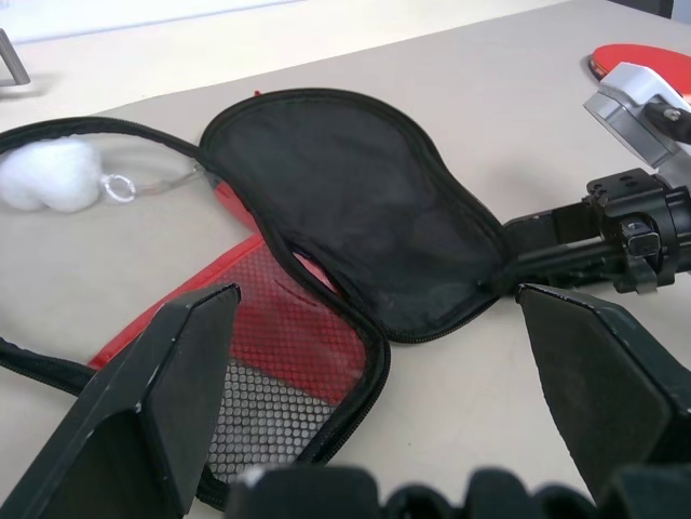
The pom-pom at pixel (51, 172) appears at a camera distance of 25 cm.
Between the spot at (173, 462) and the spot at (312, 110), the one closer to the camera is the spot at (173, 462).
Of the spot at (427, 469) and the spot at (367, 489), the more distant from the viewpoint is the spot at (427, 469).
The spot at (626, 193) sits 21 cm from the camera.
